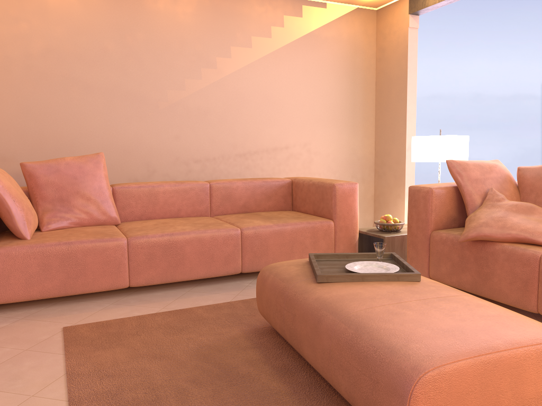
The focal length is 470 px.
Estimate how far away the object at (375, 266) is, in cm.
212.5
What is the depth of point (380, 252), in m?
2.268
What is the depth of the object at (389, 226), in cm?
370.4
